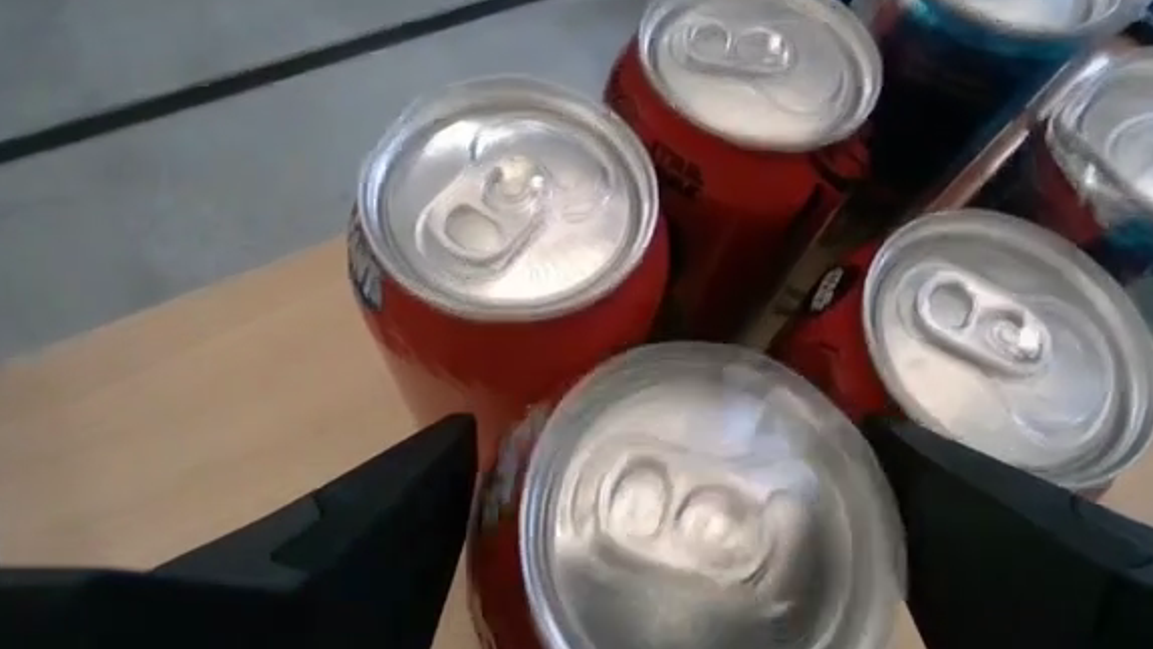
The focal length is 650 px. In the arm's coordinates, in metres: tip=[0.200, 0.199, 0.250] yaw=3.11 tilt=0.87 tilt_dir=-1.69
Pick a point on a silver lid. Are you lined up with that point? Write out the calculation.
Silver lid: at (706, 501)
Going straight down, the gripper lands at: (660, 440)
Gap right in the picture: about 0.002 m
Gap up in the picture: about -0.016 m
Picture right, in the arm's axes = (cos(yaw), sin(yaw)) = (cos(3.11), sin(3.11)) = (-1.000, 0.032)
Picture up, in the arm's axes = (-sin(yaw), cos(yaw)) = (-0.032, -1.000)
Move = gap right * picture right + gap up * picture up = 0.002 * (-1.000, 0.032) + (-0.016) * (-0.032, -1.000) = (-0.001, 0.016) m
New position = tip + move = (0.200, 0.199) + (-0.001, 0.016) = (0.199, 0.215) m
Distance to move = sqrt((-0.001)^2 + 0.016^2) = 0.016 m
Lined up (within 0.02 m)? 0.016 < 0.02, so yes
